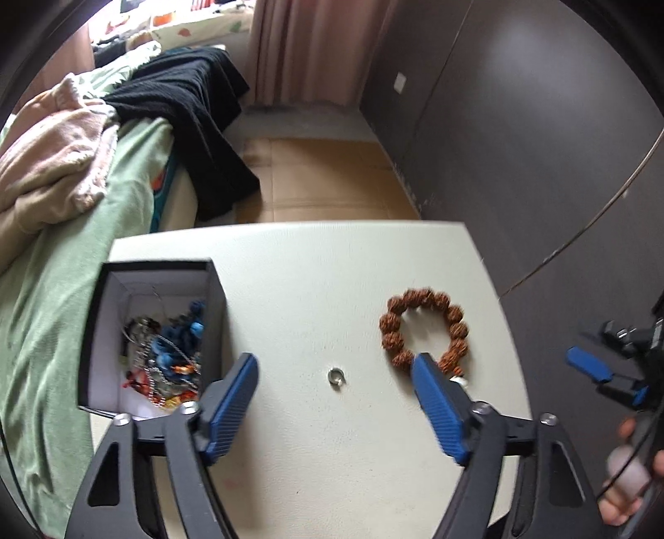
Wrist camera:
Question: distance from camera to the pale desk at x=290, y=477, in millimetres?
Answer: 152 mm.

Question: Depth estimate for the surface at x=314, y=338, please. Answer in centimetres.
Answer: 21.0 cm.

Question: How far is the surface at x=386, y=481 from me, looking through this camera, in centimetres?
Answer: 16.0 cm.

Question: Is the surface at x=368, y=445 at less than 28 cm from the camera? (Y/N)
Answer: Y.

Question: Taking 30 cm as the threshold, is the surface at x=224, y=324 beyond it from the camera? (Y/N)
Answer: N.

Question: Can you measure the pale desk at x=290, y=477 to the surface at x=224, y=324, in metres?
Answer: 0.135 m.

